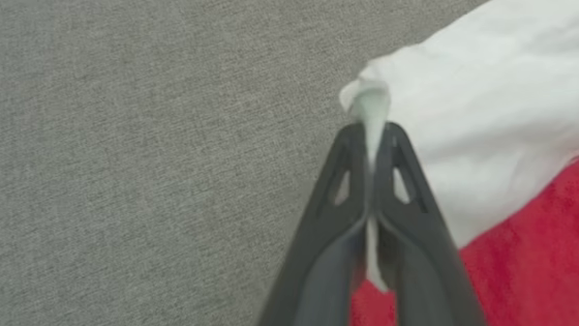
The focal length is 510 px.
Q: Does pixel x=33, y=297 fall at a range of less than 20 inches from the camera?
A: No
B: Yes
A: B: Yes
Q: Estimate depth: pixel x=395, y=196.
A: 5.4 inches
B: 8.7 inches
C: 14.1 inches
D: 3.3 inches
A: D: 3.3 inches
Q: Would pixel x=525, y=180 be more than 2 inches from the camera in this shot?
A: Yes
B: No
A: A: Yes
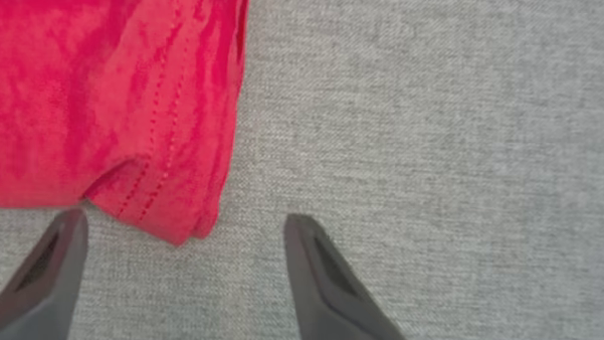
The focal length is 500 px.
Q: Does pixel x=345, y=307 fall at a range of less than 2 inches from the camera?
A: Yes
B: No
A: B: No
Q: Estimate depth: pixel x=249, y=27.
A: 5.6 inches
B: 10.0 inches
A: A: 5.6 inches
Q: Would pixel x=14, y=240 be more than 3 inches from the camera in this shot?
A: Yes
B: No
A: A: Yes
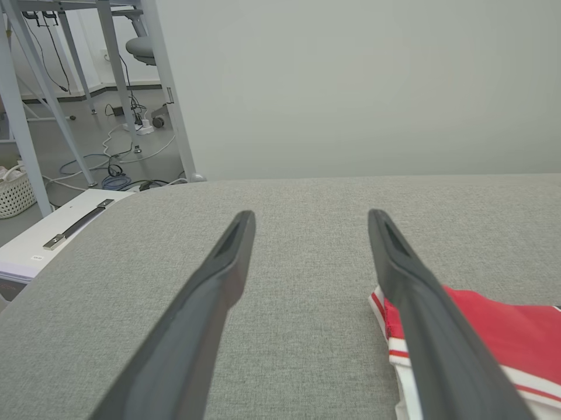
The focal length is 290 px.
Q: Does pixel x=518, y=238 fall at a range of less than 23 inches from the camera?
A: Yes
B: No
A: A: Yes
Q: Estimate depth: pixel x=278, y=366.
A: 8.3 inches
B: 17.8 inches
A: A: 8.3 inches
Q: Would pixel x=543, y=391 be more than 3.9 inches from the camera in this shot?
A: Yes
B: No
A: A: Yes
